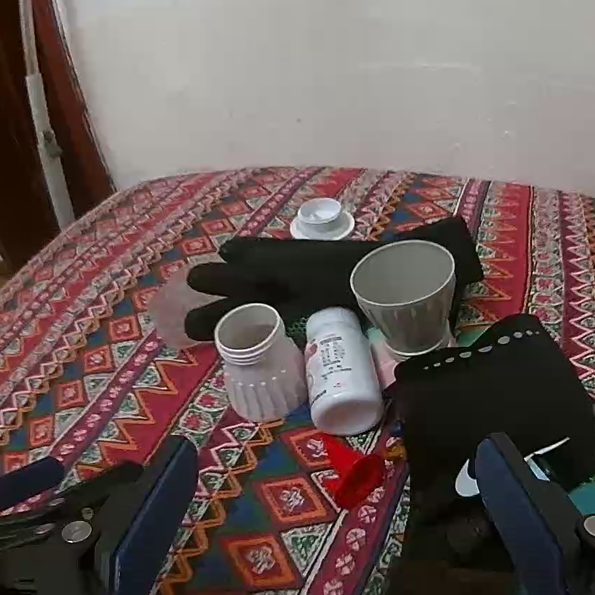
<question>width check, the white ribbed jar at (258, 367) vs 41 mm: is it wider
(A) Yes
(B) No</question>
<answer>(A)</answer>
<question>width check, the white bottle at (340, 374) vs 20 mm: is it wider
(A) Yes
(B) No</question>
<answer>(A)</answer>
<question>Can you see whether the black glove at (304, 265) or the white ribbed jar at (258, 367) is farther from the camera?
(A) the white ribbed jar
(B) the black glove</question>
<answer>(B)</answer>
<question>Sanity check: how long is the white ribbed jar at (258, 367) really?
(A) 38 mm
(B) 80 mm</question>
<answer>(B)</answer>
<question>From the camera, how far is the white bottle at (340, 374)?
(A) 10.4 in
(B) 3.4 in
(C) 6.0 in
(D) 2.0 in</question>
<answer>(A)</answer>
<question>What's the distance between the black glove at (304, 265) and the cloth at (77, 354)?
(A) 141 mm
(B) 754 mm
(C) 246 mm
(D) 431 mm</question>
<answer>(C)</answer>
